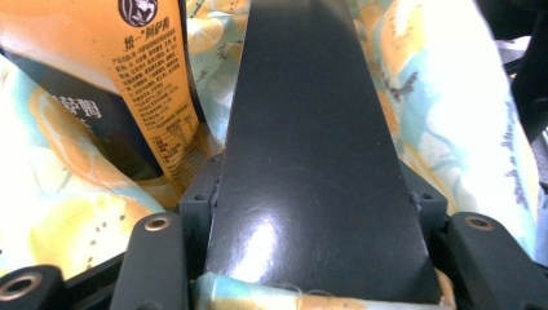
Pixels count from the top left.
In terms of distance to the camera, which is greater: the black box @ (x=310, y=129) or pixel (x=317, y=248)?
The black box @ (x=310, y=129)
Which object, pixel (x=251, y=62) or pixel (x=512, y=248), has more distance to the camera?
Pixel (x=251, y=62)
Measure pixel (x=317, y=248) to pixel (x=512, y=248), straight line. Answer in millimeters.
41 millimetres
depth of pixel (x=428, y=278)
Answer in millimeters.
60 millimetres
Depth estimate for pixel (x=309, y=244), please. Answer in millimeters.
63 millimetres
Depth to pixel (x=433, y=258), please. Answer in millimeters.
72 millimetres
